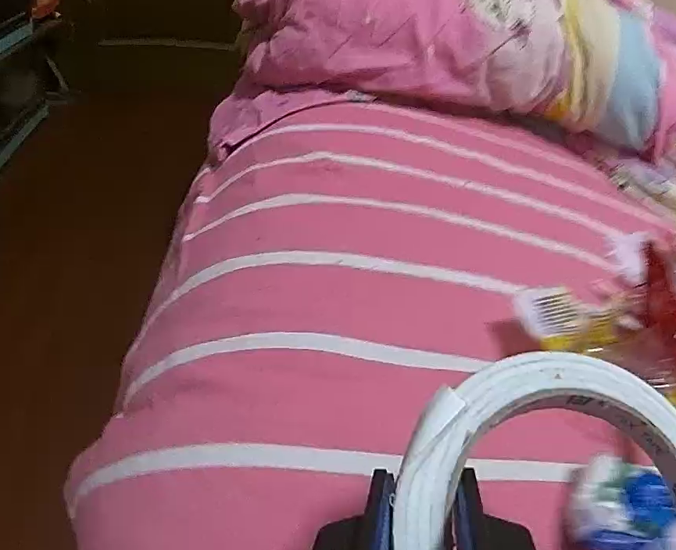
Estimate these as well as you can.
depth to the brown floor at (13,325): 77.2 centimeters
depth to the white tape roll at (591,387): 11.8 centimeters
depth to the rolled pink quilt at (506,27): 47.1 centimeters
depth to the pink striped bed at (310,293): 27.1 centimeters
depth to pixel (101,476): 22.8 centimeters
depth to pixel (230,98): 56.4 centimeters
